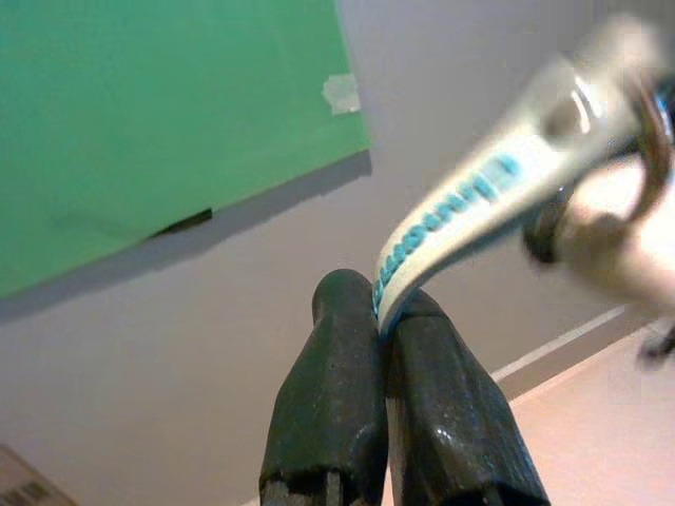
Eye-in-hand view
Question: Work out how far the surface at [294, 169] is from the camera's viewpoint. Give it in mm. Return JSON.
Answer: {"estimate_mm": 546}

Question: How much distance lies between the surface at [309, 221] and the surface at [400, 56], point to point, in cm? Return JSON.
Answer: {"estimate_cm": 24.5}

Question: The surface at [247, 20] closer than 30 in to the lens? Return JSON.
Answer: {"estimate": true}

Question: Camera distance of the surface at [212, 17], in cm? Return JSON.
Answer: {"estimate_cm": 44.8}

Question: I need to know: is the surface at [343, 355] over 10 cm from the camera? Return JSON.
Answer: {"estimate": false}

